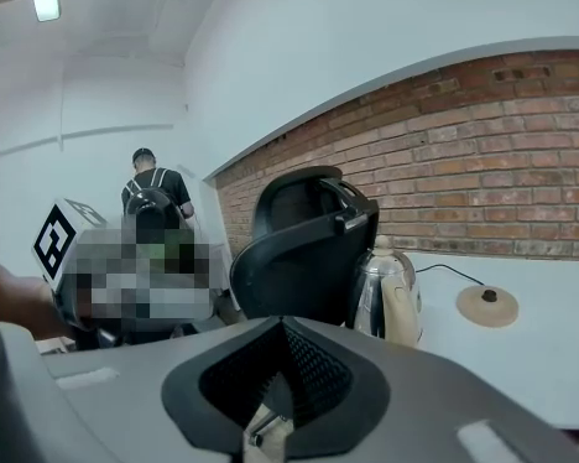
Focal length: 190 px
[INFO] handle position in the image: x=402, y=308
[INFO] the spot at x=163, y=94/the spot at x=428, y=270 farther from lens: The spot at x=163, y=94
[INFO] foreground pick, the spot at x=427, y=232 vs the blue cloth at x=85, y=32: No blue cloth in this image
